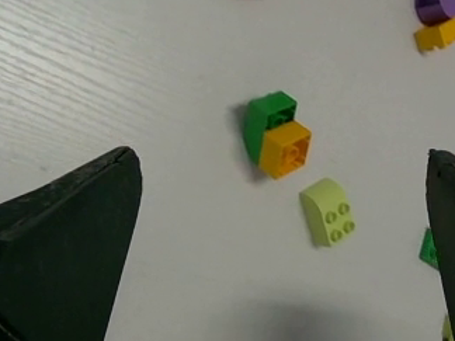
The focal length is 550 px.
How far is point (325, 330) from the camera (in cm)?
45.9
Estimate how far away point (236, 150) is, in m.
0.41
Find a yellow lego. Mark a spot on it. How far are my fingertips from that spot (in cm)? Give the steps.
Where the fingertips would meet: at (281, 161), depth ~ 14.9 cm
Yellow lego: at (326, 205), depth ~ 44.4 cm
Ahead = object depth - fingertip depth = 44.4 - 14.9 = 29.5 cm
Right of the fingertips ~ 2.6 cm
Down from the fingertips ~ 6.9 cm
Distance = sqrt(ahead**2 + right**2 + down**2) = sqrt(29.5**2 + 2.6**2 + 6.9**2) = 30.4 cm
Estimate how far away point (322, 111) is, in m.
0.47
